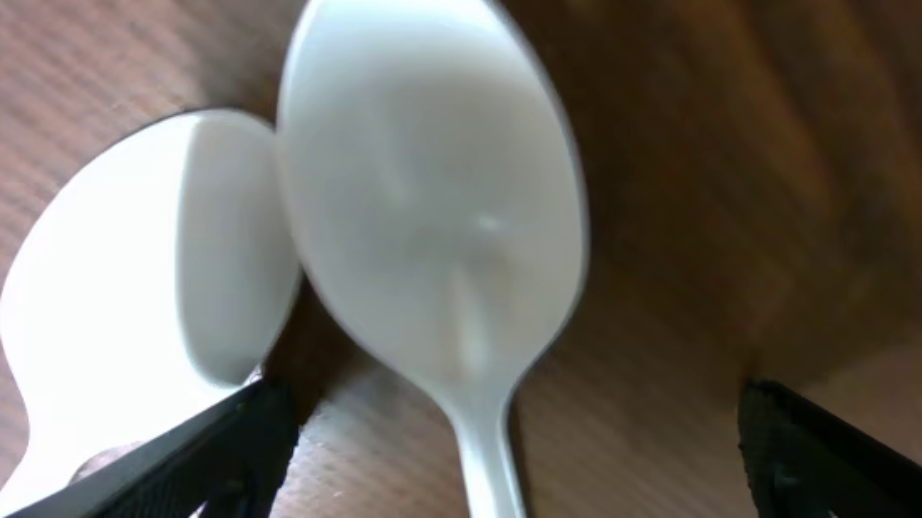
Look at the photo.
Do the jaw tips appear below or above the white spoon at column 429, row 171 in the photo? The jaw tips appear below the white spoon at column 429, row 171 in the photo.
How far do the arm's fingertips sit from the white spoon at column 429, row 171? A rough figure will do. 5 centimetres in a straight line.
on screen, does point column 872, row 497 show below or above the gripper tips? In the picture, point column 872, row 497 is below the gripper tips.
